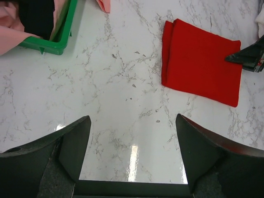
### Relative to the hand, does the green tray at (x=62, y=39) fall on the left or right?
left

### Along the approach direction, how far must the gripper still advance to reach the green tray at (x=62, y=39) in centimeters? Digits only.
20.2

